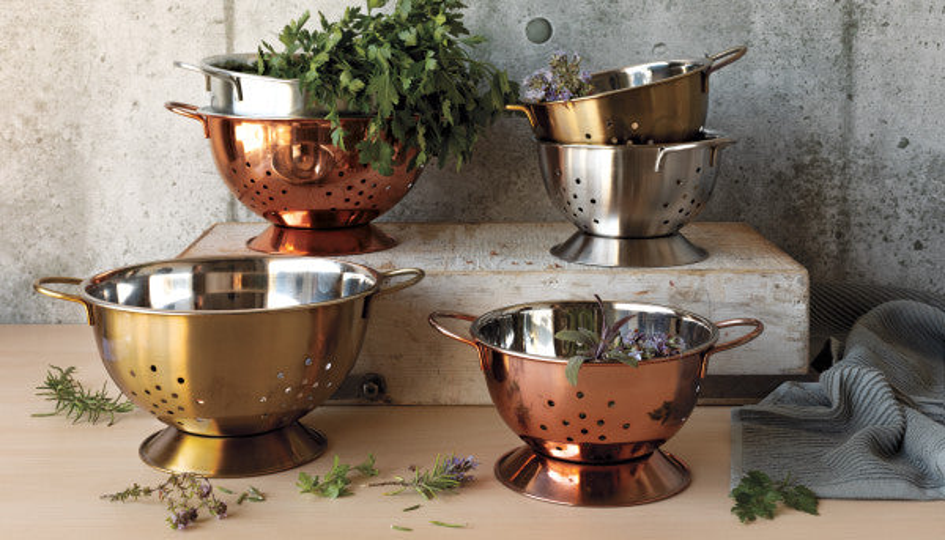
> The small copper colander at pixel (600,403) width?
~24cm.
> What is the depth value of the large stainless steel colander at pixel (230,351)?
~158cm.
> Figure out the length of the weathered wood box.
~64cm.
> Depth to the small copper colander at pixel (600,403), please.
~154cm.
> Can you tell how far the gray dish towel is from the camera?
~175cm.
